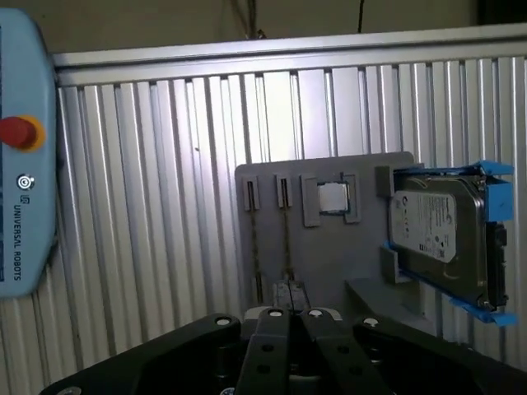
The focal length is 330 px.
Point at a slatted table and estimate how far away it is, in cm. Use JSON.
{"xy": [149, 206], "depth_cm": 37.2}
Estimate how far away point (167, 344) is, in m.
0.093
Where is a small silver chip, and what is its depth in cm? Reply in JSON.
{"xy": [331, 198], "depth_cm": 36.3}
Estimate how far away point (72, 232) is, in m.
0.369
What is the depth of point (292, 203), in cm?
36.4
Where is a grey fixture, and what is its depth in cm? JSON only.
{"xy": [362, 263], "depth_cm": 37.8}
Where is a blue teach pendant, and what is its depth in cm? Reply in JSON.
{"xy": [25, 164], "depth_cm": 32.9}
